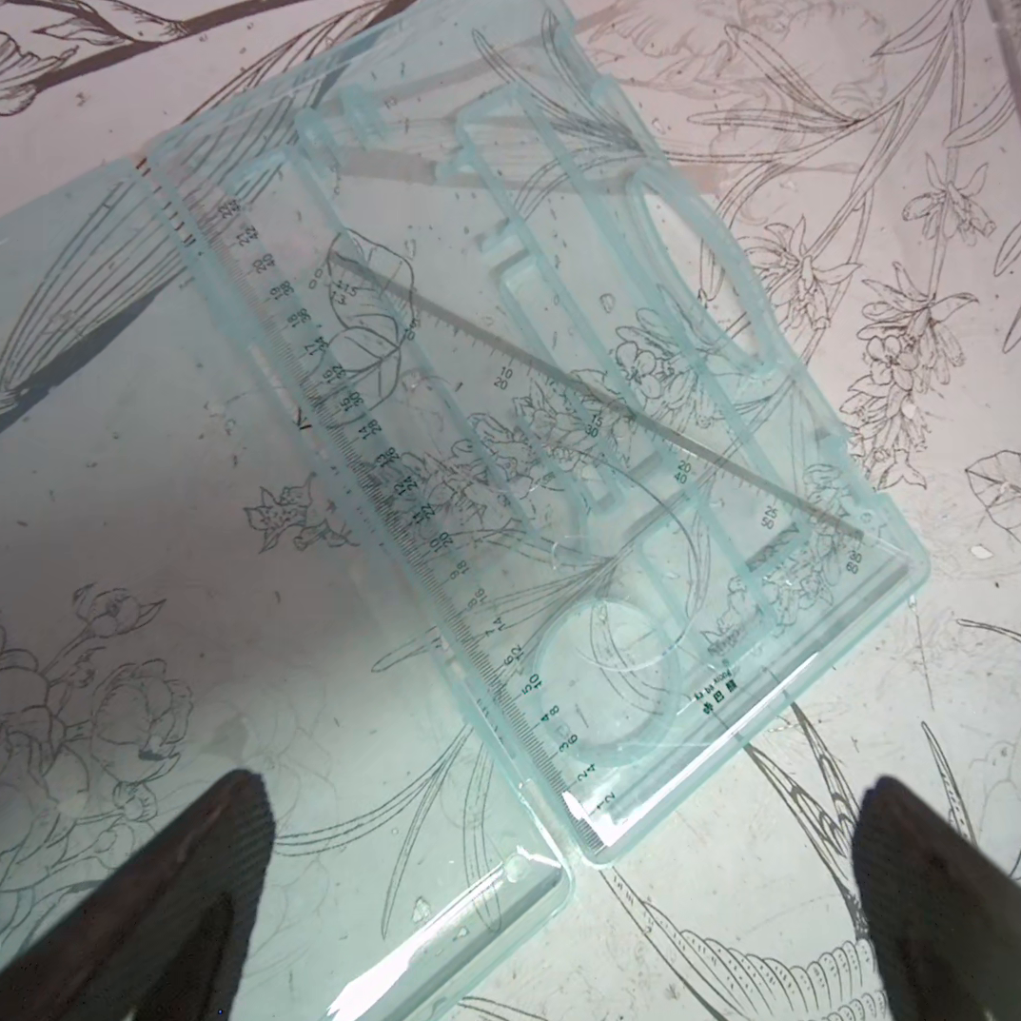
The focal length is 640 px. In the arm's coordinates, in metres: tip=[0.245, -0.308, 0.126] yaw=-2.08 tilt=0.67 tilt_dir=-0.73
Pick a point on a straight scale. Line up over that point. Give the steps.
Straight scale: at (375, 454)
Going straight down, the gripper lands at: (509, 685)
Gap right in the image ≈ -0.044 m
Gap up in the image ≈ 0.069 m
Image right, in the arm's axes = (cos(yaw), sin(yaw)) = (cos(-2.08), sin(-2.08)) = (-0.487, -0.873)
Image up, in the arm's axes = (-sin(yaw), cos(yaw)) = (0.873, -0.487)
Move = gap right * image right + gap up * image up = -0.044 * (-0.487, -0.873) + 0.069 * (0.873, -0.487) = (0.082, 0.005) m
Target = tip + move = (0.245, -0.308) + (0.082, 0.005) = (0.327, -0.303) m
Length of the move = sqrt(0.082^2 + 0.005^2) = 0.082 m
Lined up to begin with (within 0.02 m)? 0.082 >= 0.02, so no
